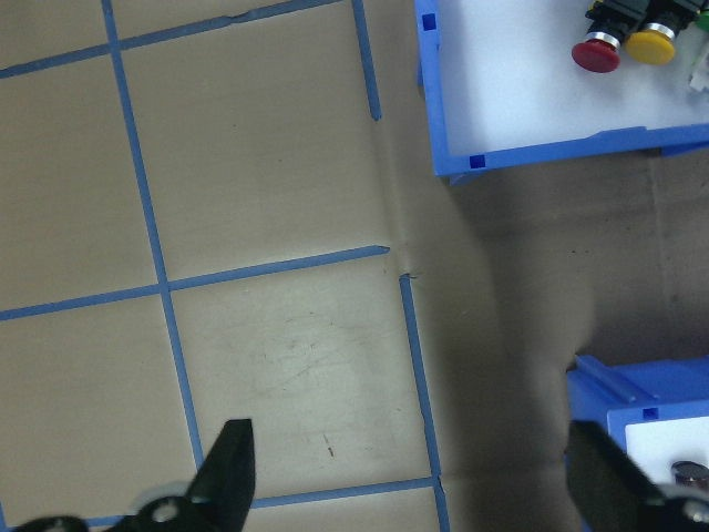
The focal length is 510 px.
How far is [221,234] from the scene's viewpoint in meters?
0.507

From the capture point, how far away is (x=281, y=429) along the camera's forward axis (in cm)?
51.9

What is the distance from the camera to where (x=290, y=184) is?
1.628 ft

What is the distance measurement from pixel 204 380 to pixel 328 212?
0.214 meters

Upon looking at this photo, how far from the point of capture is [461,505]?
0.509 metres

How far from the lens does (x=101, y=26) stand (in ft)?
1.639

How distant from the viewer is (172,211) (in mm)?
509

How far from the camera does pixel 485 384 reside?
49.6cm

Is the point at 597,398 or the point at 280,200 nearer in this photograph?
the point at 597,398

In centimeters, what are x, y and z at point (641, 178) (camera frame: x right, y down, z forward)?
(25.7, -8.0, 46.5)

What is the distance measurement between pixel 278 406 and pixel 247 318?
0.308 ft

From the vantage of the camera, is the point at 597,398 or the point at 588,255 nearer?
the point at 597,398

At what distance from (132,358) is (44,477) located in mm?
170

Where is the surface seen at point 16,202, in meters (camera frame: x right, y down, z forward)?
(-0.351, -0.066, 0.524)

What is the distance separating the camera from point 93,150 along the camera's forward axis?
20.13 inches

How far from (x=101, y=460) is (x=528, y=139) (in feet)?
1.769
